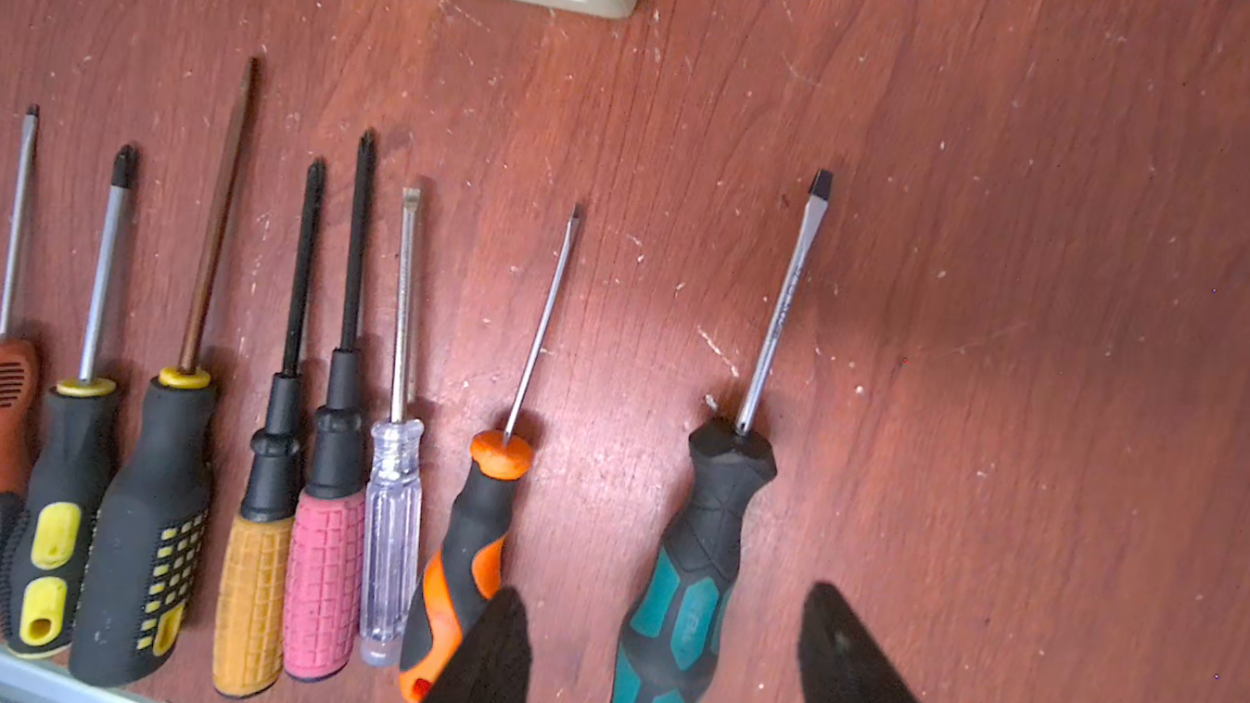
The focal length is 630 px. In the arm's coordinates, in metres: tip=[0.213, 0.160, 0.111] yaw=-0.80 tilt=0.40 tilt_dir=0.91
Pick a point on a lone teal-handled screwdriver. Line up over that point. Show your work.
Lone teal-handled screwdriver: at (711, 504)
Going straight down, the gripper lands at: (699, 436)
Error right in the picture: about 0.004 m
Error up in the picture: about -0.018 m
Picture right, in the arm's axes = (cos(yaw), sin(yaw)) = (cos(-0.80), sin(-0.80)) = (0.697, -0.717)
Picture up, in the arm's axes = (-sin(yaw), cos(yaw)) = (0.717, 0.697)
Move = error right * picture right + error up * picture up = 0.004 * (0.697, -0.717) + (-0.018) * (0.717, 0.697) = (-0.010, -0.015) m
Goal = tip + move = (0.213, 0.160) + (-0.010, -0.015) = (0.203, 0.145) m
Distance to move = sqrt((-0.010)^2 + (-0.015)^2) = 0.018 m
Lined up already (within 0.02 m)? 0.018 < 0.02, so yes
